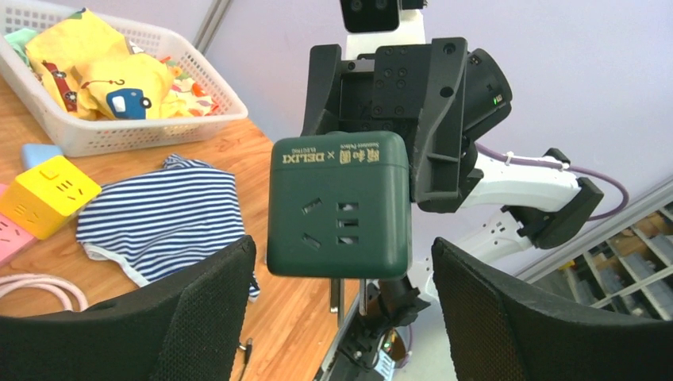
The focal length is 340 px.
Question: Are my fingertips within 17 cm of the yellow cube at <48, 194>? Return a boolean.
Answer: False

